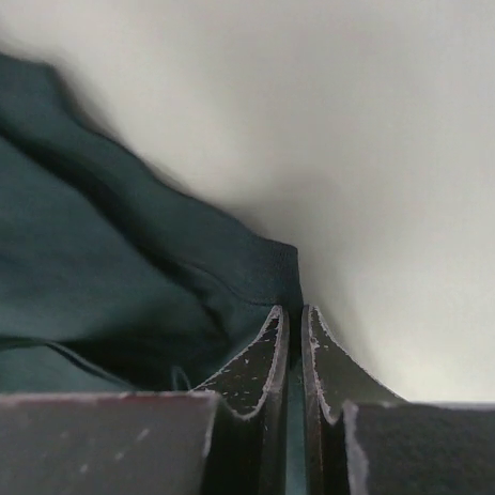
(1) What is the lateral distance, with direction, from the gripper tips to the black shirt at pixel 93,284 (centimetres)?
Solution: 7.6 cm left, roughly.
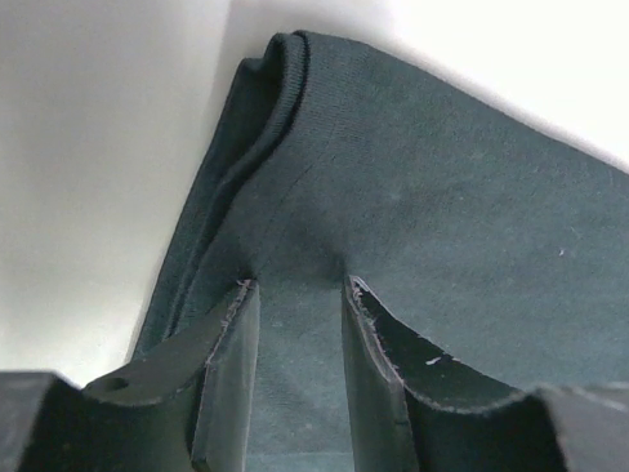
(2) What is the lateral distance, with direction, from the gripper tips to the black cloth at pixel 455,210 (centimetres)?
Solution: 4.7 cm right, roughly.
